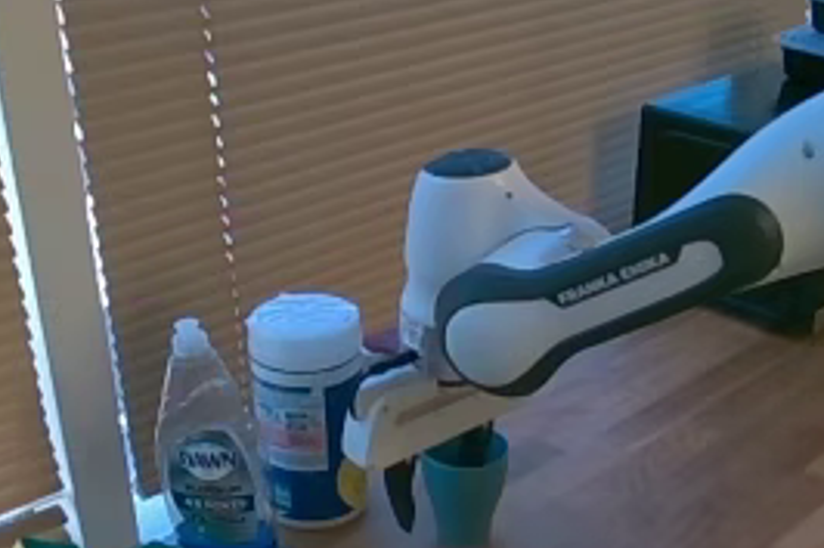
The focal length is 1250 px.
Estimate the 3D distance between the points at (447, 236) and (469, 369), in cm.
12.3
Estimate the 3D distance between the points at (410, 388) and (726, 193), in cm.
32.9
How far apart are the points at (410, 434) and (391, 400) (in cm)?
4.9
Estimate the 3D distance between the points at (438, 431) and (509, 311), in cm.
23.5
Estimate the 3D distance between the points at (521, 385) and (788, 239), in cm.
20.6
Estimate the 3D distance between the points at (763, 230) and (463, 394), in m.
0.358
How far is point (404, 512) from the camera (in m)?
1.113
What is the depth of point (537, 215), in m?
0.936
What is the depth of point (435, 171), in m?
0.944
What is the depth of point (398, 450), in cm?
104.9
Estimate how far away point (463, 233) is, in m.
0.946
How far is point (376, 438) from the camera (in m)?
1.022
